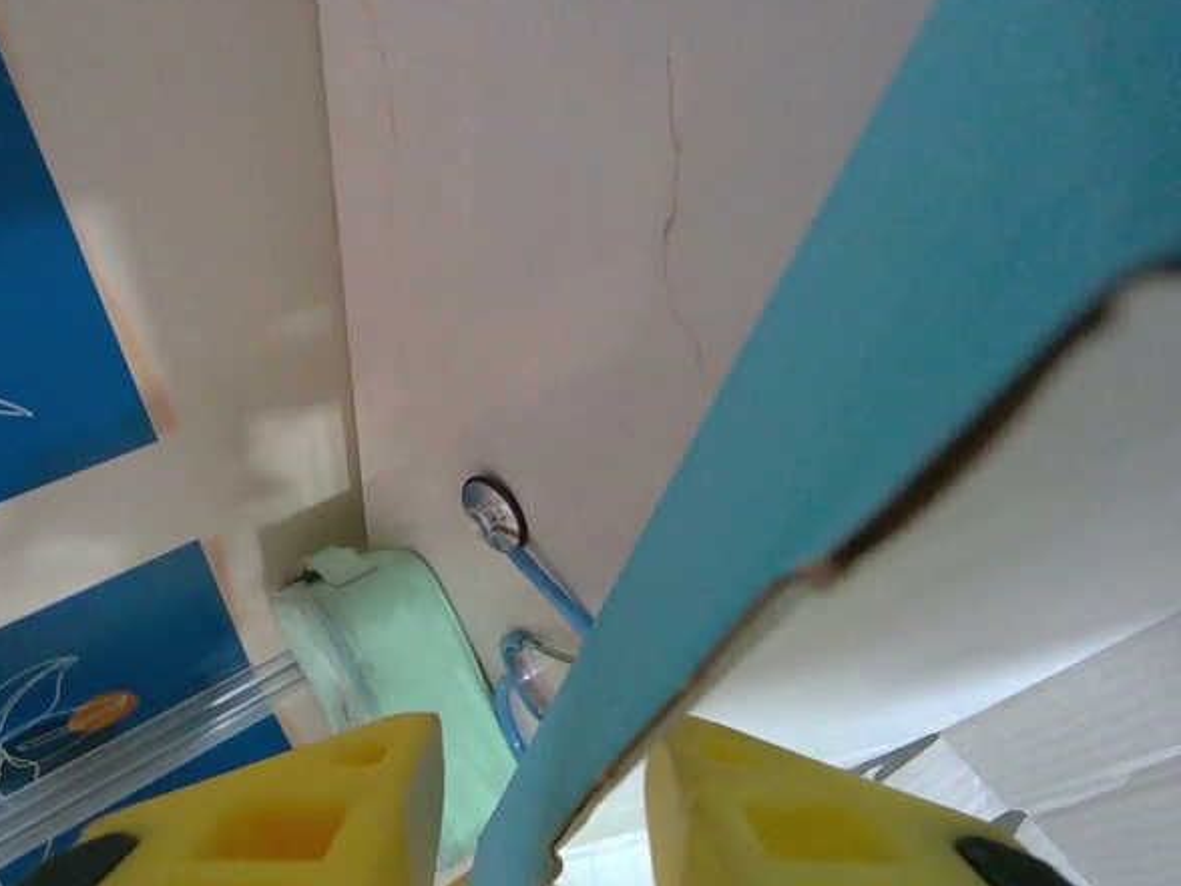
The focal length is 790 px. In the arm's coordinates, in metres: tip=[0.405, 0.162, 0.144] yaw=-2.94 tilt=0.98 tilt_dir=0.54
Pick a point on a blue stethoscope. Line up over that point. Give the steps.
Blue stethoscope: pixel (535, 666)
Going straight down, the gripper lands at: (1101, 382)
Error right in the picture: about -0.184 m
Error up in the picture: about -0.320 m
Picture right, in the arm's axes = (cos(yaw), sin(yaw)) = (cos(-2.94), sin(-2.94)) = (-0.980, -0.200)
Picture up, in the arm's axes = (-sin(yaw), cos(yaw)) = (0.200, -0.980)
Move = error right * picture right + error up * picture up = -0.184 * (-0.980, -0.200) + (-0.320) * (0.200, -0.980) = (0.116, 0.350) m
Target = tip + move = (0.405, 0.162) + (0.116, 0.350) = (0.521, 0.512) m
Length of the move = sqrt(0.116^2 + 0.350^2) = 0.369 m
Lined up already (within 0.02 m)? 0.369 >= 0.02, so no
